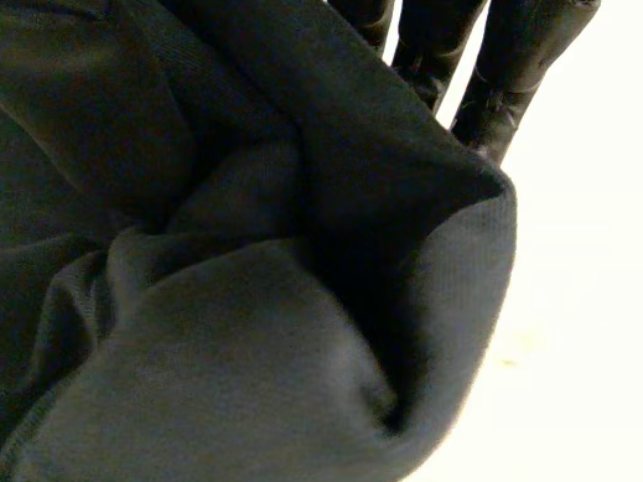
(1) What's the distance between the spot at pixel (561, 136) and the spot at pixel (494, 435), in m?
Solution: 0.291 m.
(2) Can you estimate how far the spot at pixel (540, 253) is from the spot at pixel (612, 122), in m?
Solution: 0.136 m.
(3) How far is the spot at pixel (540, 307) from the spot at pixel (546, 257), in m?
Solution: 0.048 m.
(4) What's the z-distance of the spot at pixel (612, 122) from the camera, in m?
Solution: 0.465 m.
(5) Does the spot at pixel (546, 257) lie beyond 0.22 m of the camera? Yes or no?
Solution: Yes.
